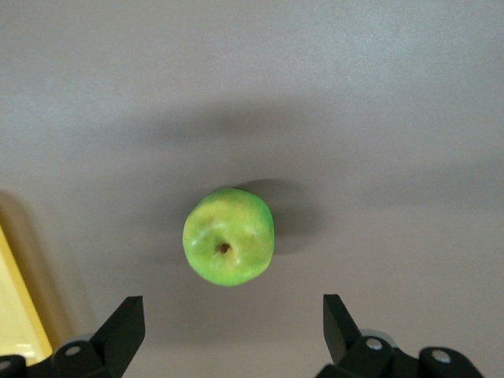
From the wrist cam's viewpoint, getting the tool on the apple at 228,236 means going up.
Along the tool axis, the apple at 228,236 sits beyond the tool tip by 3 inches.
